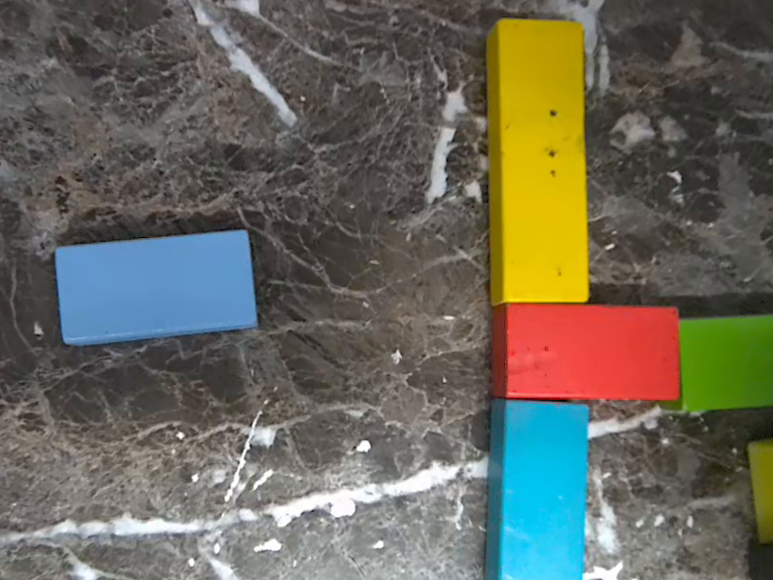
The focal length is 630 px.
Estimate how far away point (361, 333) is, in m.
0.219
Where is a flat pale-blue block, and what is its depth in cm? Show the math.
Position in the image: (157, 288)
Opposite edges: (58, 297), (253, 279)
Size in the image = √((253 − 58)² + (297 − 279)²) = 196 px
True size ≈ 6.0 cm
Distance = focal length × true size ÷ size in the image = 630 × 6.0 ÷ 196 = 19.3 cm
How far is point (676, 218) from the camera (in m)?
0.229
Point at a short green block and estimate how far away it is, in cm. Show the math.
Position in the image: (762, 359)
Opposite edges: (751, 316), (756, 407)
Size in the image = √((756 − 751)² + (407 − 316)²) = 91 px
True size ≈ 2.9 cm
Distance = focal length × true size ÷ size in the image = 630 × 2.9 ÷ 91 = 20.1 cm
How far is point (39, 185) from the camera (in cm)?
21.1
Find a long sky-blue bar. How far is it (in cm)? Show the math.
Position in the image: (536, 548)
Opposite edges: (486, 548), (585, 552)
Size in the image = √((585 − 486)² + (552 − 548)²) = 99 px
True size ≈ 3.2 cm
Distance = focal length × true size ÷ size in the image = 630 × 3.2 ÷ 99 = 20.4 cm
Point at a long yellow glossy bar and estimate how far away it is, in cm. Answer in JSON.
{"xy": [536, 162], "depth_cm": 21.0}
